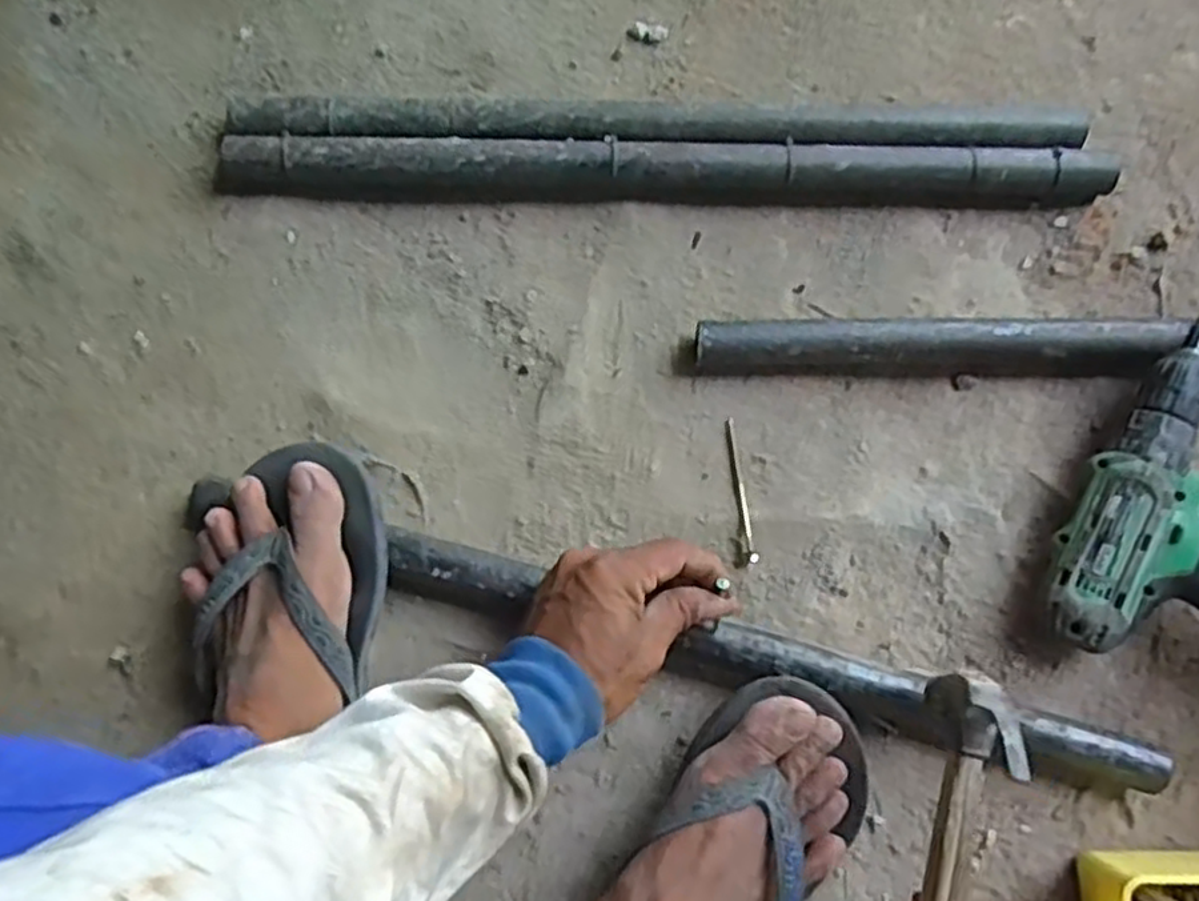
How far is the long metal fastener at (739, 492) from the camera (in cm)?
57.3
